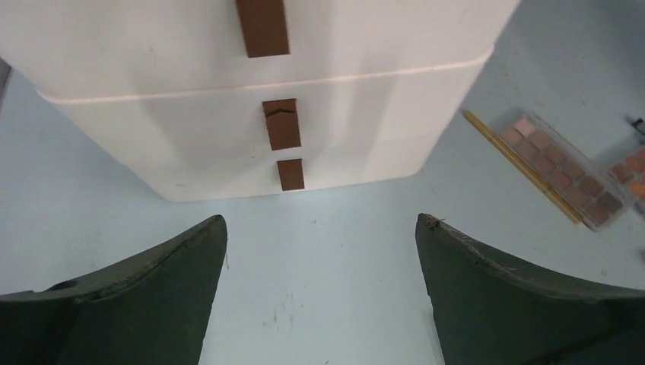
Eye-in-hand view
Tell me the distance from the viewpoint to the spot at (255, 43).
Approximately 14.3 cm.

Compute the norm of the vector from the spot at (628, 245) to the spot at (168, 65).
Approximately 40.1 cm.

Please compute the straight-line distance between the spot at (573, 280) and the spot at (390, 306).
Approximately 21.5 cm.

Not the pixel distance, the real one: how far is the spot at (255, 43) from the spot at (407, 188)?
Approximately 22.2 cm.

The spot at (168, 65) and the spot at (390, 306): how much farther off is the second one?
Approximately 11.7 cm.

